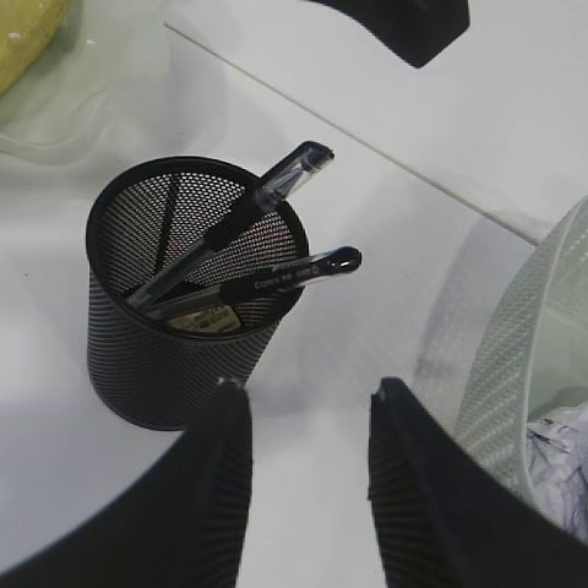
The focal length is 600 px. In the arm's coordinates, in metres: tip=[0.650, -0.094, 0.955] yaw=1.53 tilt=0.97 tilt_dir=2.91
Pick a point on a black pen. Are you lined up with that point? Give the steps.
Black pen: at (310, 156)
Where the gripper would land, going straight down: (196, 518)
Error right in the picture ≈ 0.017 m
Error up in the picture ≈ 0.112 m
Picture right, in the arm's axes = (cos(yaw), sin(yaw)) = (cos(1.53), sin(1.53)) = (0.041, 0.999)
Picture up, in the arm's axes = (-sin(yaw), cos(yaw)) = (-0.999, 0.041)
Move = error right × picture right + error up × picture up = 0.017 × (0.041, 0.999) + 0.112 × (-0.999, 0.041) = (-0.111, 0.022) m
New position = tip + move = (0.650, -0.094) + (-0.111, 0.022) = (0.539, -0.072) m
Distance to move = √((-0.111)² + 0.022²) = 0.113 m
Lined up (within 0.02 m)? 0.113 ≥ 0.02, so no
